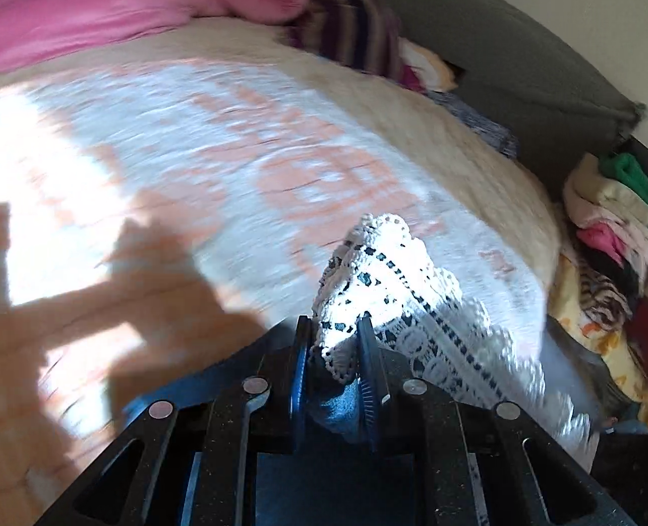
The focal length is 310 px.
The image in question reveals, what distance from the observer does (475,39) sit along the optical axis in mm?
909

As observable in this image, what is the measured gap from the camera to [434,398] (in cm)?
6.8

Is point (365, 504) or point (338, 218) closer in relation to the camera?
point (365, 504)

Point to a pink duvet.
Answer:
[111, 15]

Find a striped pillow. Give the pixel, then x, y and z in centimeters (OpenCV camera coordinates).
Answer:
[358, 30], at (10.2, -73.3, 77.1)

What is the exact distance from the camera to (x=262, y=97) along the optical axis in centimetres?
41.1

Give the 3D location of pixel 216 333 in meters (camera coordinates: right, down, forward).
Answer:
(-0.069, 0.045, 0.186)

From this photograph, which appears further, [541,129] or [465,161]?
[541,129]

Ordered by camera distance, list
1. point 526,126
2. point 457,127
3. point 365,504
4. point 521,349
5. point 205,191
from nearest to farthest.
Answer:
point 365,504 → point 205,191 → point 521,349 → point 457,127 → point 526,126

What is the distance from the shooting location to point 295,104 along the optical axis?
430mm

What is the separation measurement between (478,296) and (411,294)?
0.751 feet

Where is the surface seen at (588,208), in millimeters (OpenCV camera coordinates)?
(764, -149, 640)

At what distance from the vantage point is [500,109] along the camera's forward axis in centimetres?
98.6

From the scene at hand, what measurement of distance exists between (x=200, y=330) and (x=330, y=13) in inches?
41.30

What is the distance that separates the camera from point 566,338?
26.21 inches

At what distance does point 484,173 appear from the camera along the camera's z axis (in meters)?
0.629

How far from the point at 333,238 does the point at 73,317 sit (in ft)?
0.727

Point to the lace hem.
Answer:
(388,282)

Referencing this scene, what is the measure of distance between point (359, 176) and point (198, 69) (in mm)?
336

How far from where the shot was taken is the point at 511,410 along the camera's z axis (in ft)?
0.198
